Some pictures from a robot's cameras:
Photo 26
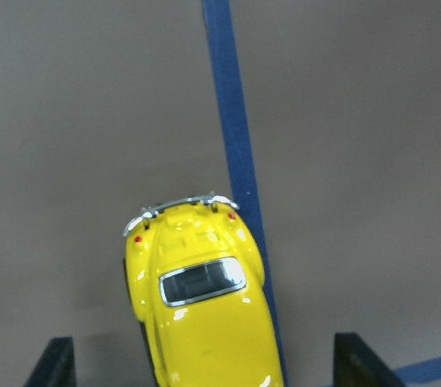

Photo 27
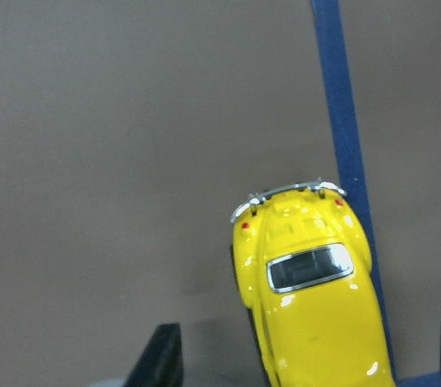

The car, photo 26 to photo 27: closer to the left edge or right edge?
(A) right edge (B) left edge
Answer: A
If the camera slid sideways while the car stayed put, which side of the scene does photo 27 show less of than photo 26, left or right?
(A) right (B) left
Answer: A
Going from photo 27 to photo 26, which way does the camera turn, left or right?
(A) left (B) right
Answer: B
